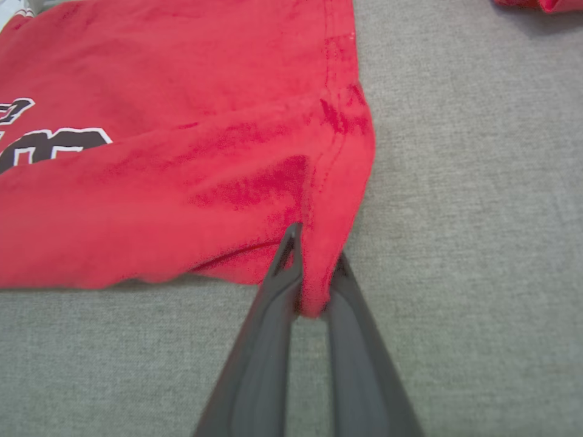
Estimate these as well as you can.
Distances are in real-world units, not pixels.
> what is distance between the point at (28,72) and the point at (483,131)
A rough figure will do.
29 centimeters
> Find the distance between the point at (31,268) and the camera. A rough figure will do.
14 centimeters
> Please estimate how far the point at (31,268) lies from the point at (493,72). A rough figure will do.
24 centimeters
> distance from camera to the point at (95,88)? A rough figure will do.
18 centimeters
> Work out how far the point at (493,72) is from the camera's viewpoint. A rough figure will do.
14 centimeters
